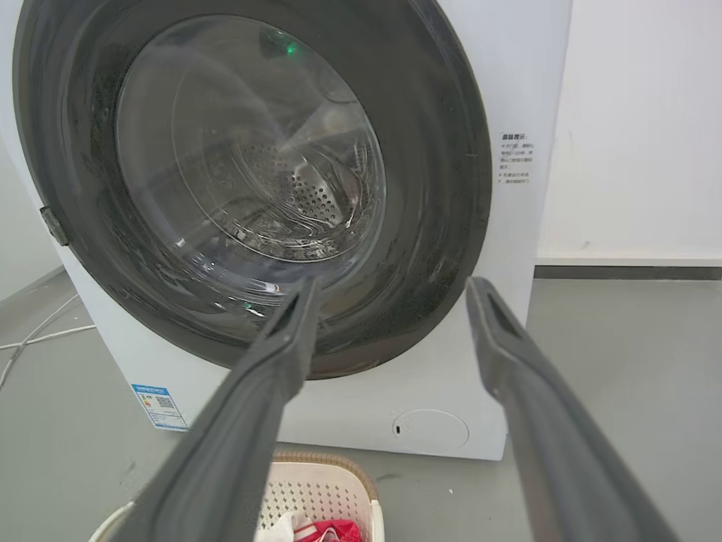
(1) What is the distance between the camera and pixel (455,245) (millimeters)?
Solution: About 358 mm.
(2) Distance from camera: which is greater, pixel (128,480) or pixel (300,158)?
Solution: Pixel (128,480).
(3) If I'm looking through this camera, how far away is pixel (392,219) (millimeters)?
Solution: About 383 mm.
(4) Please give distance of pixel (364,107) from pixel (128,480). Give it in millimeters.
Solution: About 738 mm.
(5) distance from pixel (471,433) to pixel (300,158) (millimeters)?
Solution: About 472 mm.
